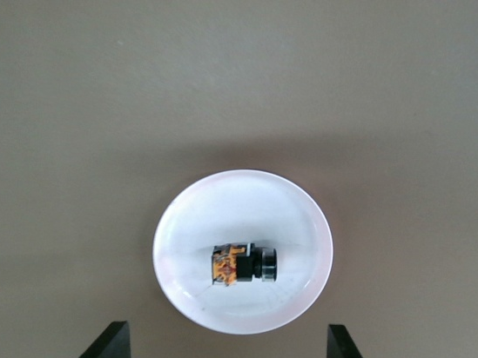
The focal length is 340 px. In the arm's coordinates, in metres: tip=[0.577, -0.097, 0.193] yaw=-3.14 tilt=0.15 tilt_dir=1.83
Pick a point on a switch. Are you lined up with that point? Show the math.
Switch: at (240, 264)
Spot straight below the gripper: (234, 219)
Gap right in the image ≈ 0.006 m
Gap up in the image ≈ -0.039 m
Image right, in the arm's axes = (cos(yaw), sin(yaw)) = (cos(-3.14), sin(-3.14)) = (-1.000, -0.002)
Image up, in the arm's axes = (-sin(yaw), cos(yaw)) = (0.002, -1.000)
Move = gap right × image right + gap up × image up = 0.006 × (-1.000, -0.002) + (-0.039) × (0.002, -1.000) = (-0.006, 0.039) m
Target = tip + move = (0.577, -0.097) + (-0.006, 0.039) = (0.571, -0.058) m
Distance to move = √((-0.006)² + 0.039²) = 0.039 m
Lined up (within 0.02 m)? 0.039 ≥ 0.02, so no
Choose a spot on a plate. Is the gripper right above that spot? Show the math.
Plate: at (235, 204)
Spot straight below the gripper: (234, 219)
Gap right in the image ≈ 0.002 m
Gap up in the image ≈ 0.017 m
Image right, in the arm's axes = (cos(yaw), sin(yaw)) = (cos(-3.14), sin(-3.14)) = (-1.000, -0.002)
Image up, in the arm's axes = (-sin(yaw), cos(yaw)) = (0.002, -1.000)
Move = gap right × image right + gap up × image up = 0.002 × (-1.000, -0.002) + 0.017 × (0.002, -1.000) = (-0.002, -0.017) m
Target = tip + move = (0.577, -0.097) + (-0.002, -0.017) = (0.575, -0.114) m
Distance to move = √((-0.002)² + (-0.017)²) = 0.017 m
Lined up (within 0.02 m)? 0.017 < 0.02, so yes
